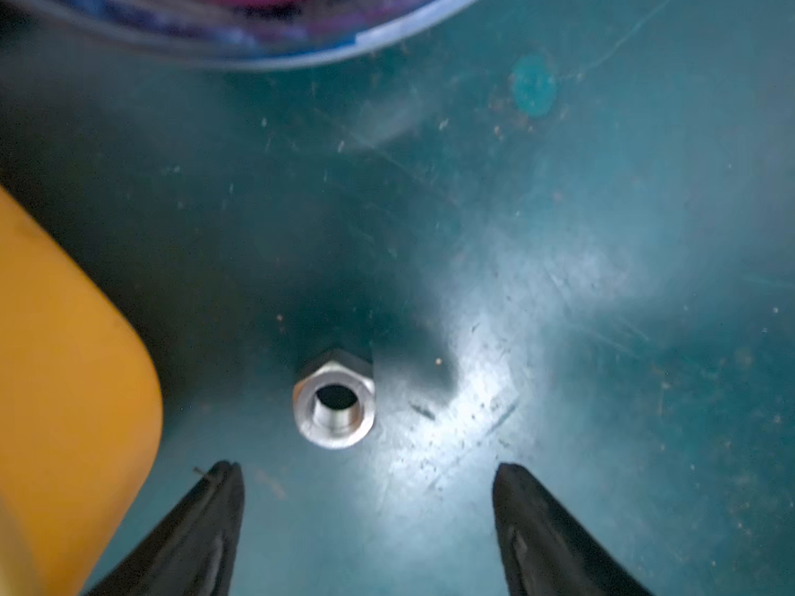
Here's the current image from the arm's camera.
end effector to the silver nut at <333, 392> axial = 22 millimetres.
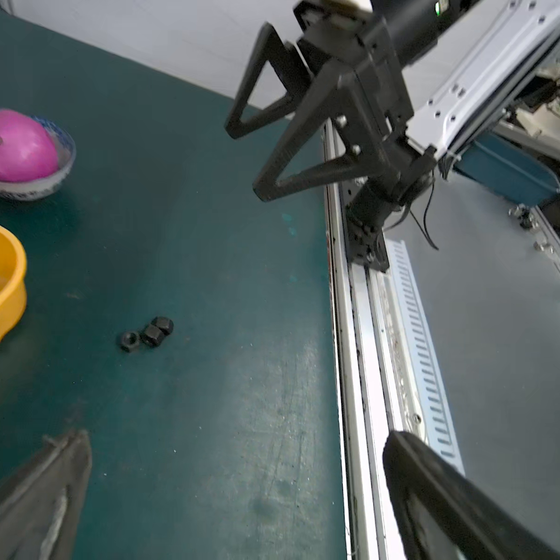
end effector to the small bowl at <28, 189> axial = 272 millimetres.
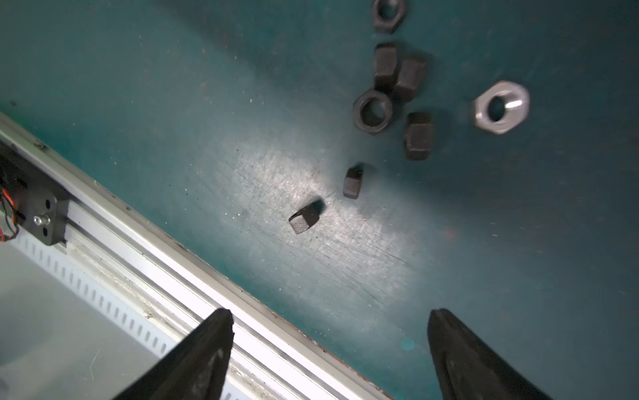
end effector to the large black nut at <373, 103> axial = 97 millimetres.
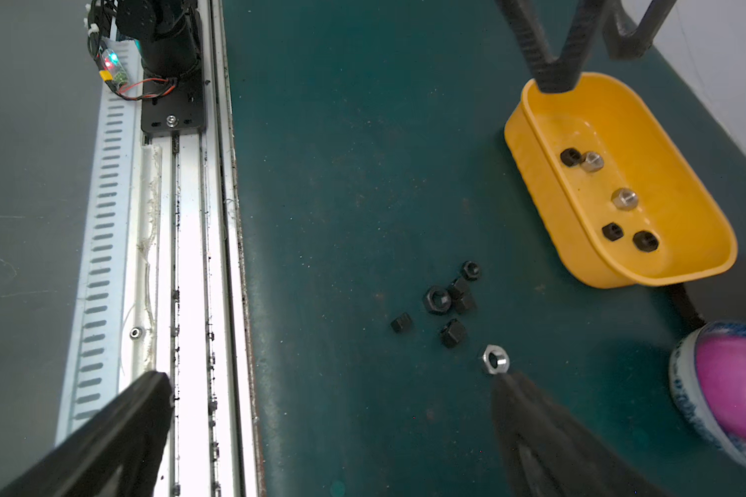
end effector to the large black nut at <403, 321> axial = 187 millimetres.
